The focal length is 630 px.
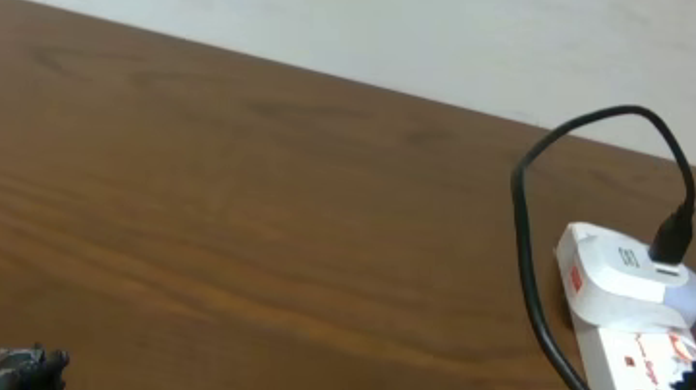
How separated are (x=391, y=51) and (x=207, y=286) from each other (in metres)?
0.347

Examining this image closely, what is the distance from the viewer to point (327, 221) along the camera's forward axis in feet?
1.335

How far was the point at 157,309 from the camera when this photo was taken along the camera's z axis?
318 mm

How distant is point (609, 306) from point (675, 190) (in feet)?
0.844

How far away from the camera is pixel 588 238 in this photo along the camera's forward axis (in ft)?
1.150

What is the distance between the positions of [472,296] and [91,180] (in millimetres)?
246

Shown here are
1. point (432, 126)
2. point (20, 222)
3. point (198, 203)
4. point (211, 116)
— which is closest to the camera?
point (20, 222)

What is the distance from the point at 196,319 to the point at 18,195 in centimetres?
14.3

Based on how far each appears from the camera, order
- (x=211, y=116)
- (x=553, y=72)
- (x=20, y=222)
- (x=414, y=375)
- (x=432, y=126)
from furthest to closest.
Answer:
(x=553, y=72) > (x=432, y=126) > (x=211, y=116) > (x=20, y=222) > (x=414, y=375)

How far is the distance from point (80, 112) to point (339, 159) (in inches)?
7.59

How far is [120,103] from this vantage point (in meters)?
0.484

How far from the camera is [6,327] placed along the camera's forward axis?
29.3cm

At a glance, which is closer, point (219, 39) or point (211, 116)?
point (211, 116)

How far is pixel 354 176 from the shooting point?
45.6cm

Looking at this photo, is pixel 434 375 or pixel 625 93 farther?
pixel 625 93

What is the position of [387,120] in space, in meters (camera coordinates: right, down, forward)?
(0.035, -0.064, 0.541)

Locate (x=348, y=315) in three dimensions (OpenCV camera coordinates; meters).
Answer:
(0.001, 0.064, 0.338)

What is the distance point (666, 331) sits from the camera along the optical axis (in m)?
0.330

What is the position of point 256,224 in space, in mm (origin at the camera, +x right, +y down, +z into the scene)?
(-56, 18, 390)

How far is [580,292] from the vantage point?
335 millimetres

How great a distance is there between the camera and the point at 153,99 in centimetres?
50.0

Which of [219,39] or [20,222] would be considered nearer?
[20,222]

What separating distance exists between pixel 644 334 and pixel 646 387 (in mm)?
35
